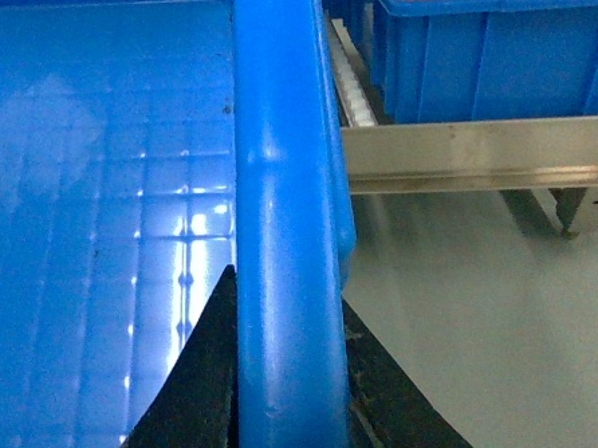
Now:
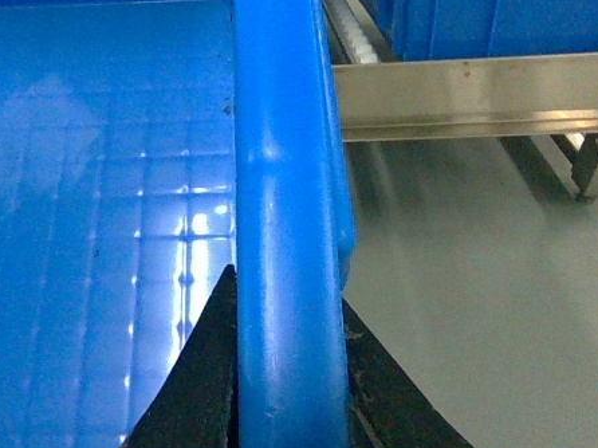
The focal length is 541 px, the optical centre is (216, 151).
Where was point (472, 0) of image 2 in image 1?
[457, 70]
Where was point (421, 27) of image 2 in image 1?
[410, 92]
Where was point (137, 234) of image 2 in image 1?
moved
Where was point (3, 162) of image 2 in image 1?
moved
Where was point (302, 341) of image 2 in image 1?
on the gripper
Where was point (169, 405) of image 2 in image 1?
on the gripper
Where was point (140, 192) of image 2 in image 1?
moved
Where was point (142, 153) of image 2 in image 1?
moved
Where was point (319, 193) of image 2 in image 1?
on the gripper
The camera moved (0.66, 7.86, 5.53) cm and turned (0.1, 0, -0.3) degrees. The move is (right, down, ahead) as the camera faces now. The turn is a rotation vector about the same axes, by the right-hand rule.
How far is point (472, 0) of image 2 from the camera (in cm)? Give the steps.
Same point in image 1: (457, 70)
Lens distortion: small
Without the rotation = (457, 70) rotated by (-0.1, 0, 0.3) degrees = (457, 72)
Parallax in y = 72 − 0 = 72 px
Pixels from centre = 72 − 151 = -79 px
Depth = (focal length × move down − pixels from centre × move ahead) / parallax = (541 × 7.86 − (-79) × 5.53) / 72 = (4252.26 − (-436.87)) / 72 = 4689.13 / 72 = 65.1 cm
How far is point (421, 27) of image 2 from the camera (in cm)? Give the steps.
Same point in image 1: (410, 92)
Lens distortion: small
Without the rotation = (410, 92) rotated by (-0.1, 0, 0.3) degrees = (410, 94)
Parallax in y = 94 − 27 = 67 px
Pixels from centre = 94 − 151 = -57 px
Depth = (focal length × move down − pixels from centre × move ahead) / parallax = (541 × 7.86 − (-57) × 5.53) / 67 = (4252.26 − (-315.21)) / 67 = 4567.47 / 67 = 68.2 cm
